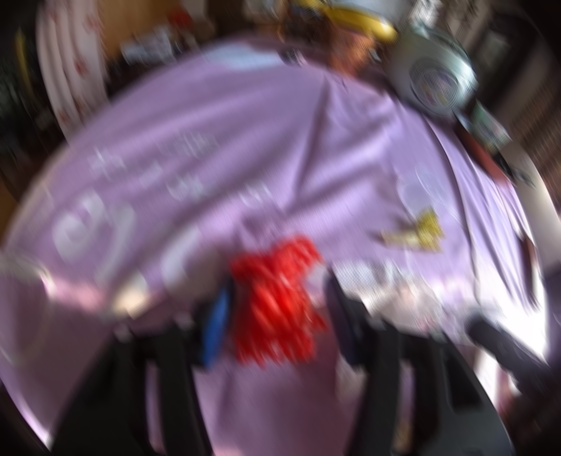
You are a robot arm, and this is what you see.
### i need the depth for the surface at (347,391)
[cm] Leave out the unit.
10.1

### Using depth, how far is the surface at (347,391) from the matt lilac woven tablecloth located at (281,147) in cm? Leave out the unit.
20.9

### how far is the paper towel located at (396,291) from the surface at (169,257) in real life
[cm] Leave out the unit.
15.3

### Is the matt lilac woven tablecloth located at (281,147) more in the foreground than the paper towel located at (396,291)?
no

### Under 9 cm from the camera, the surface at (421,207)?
no

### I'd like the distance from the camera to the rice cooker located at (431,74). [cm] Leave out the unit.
26.9

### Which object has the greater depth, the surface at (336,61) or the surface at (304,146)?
surface at (336,61)

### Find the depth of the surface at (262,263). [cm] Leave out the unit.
11.0

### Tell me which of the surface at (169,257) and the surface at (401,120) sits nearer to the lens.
surface at (169,257)

